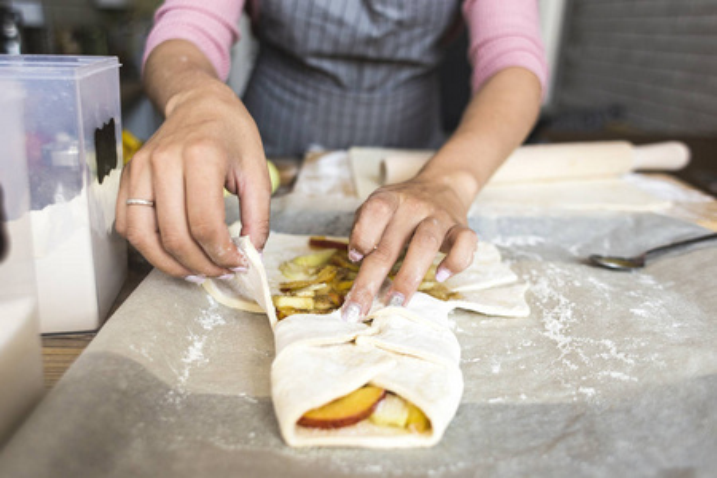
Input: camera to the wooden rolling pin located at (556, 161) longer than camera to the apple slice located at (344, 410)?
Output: Yes
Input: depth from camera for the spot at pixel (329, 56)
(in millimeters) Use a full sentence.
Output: The estimated depth of the spot at pixel (329, 56) from the camera is 1095 mm.
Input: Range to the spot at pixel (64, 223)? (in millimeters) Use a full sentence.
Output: From the lens, the spot at pixel (64, 223) is about 570 mm away.
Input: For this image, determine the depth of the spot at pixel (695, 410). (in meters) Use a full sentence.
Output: Looking through the camera, the spot at pixel (695, 410) is about 0.539 m away.
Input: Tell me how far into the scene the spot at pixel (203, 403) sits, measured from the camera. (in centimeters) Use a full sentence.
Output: From the viewpoint of this photo, the spot at pixel (203, 403) is 53.2 cm away.
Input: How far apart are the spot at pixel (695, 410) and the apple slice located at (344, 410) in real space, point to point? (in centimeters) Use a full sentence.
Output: The distance from the spot at pixel (695, 410) to the apple slice located at (344, 410) is 21.0 cm.
